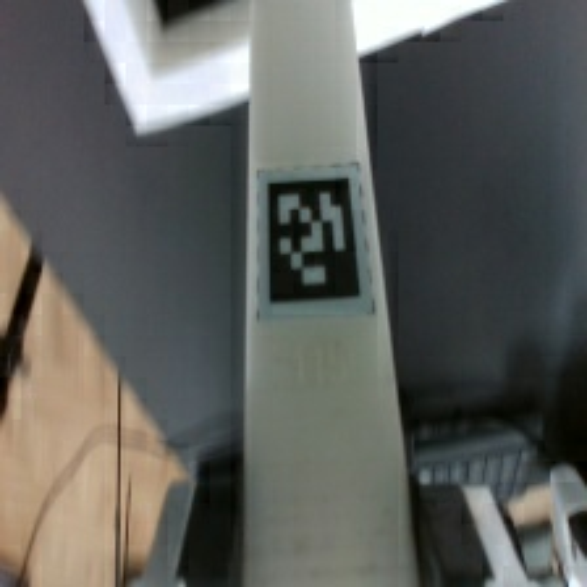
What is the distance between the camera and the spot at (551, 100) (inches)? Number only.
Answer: 11.4
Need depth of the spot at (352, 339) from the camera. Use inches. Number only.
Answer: 3.3
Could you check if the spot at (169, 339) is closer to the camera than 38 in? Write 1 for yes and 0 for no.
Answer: 1
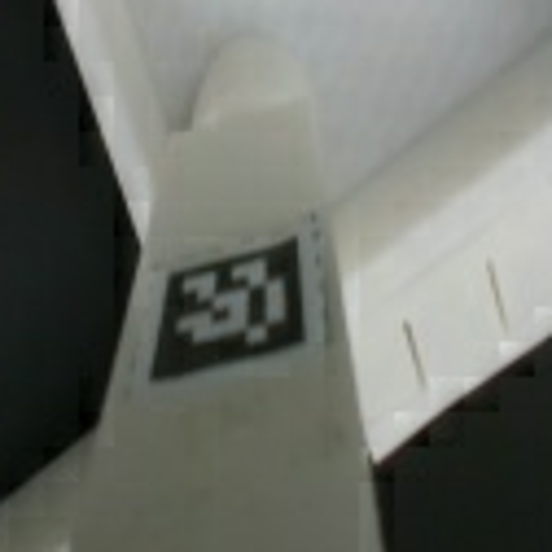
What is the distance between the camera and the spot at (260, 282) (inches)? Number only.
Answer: 4.0
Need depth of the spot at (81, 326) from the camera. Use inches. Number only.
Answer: 7.7
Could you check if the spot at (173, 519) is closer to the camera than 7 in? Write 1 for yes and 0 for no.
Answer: 1
